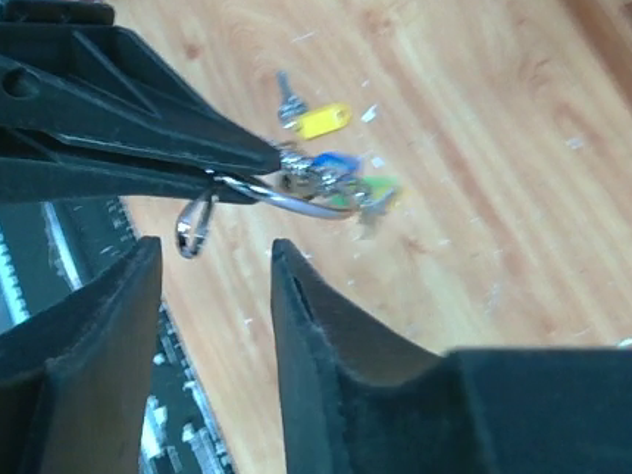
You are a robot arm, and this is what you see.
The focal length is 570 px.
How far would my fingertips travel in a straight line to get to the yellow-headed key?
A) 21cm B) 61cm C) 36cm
C

